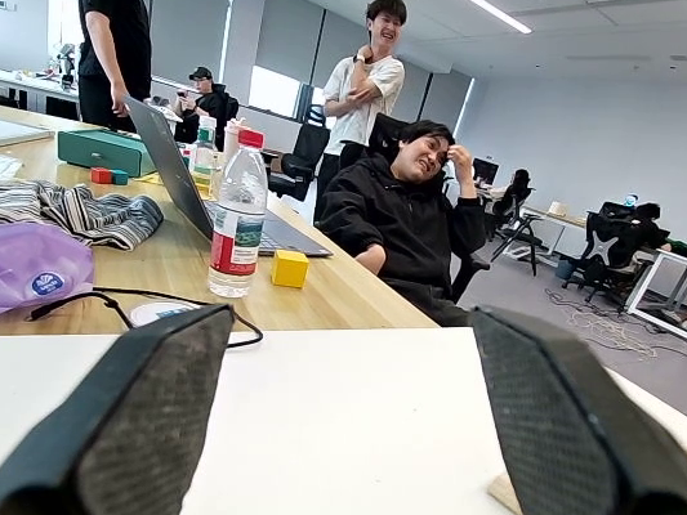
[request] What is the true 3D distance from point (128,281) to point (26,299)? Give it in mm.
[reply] The distance is about 148 mm.
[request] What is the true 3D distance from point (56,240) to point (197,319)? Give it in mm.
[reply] The distance is about 444 mm.
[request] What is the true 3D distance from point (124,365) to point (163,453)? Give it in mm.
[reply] The distance is about 17 mm.
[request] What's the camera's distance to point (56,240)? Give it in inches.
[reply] 16.7 in or so.
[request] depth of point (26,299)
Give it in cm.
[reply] The depth is 37.6 cm.
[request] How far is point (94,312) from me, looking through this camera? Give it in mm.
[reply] Its depth is about 429 mm.
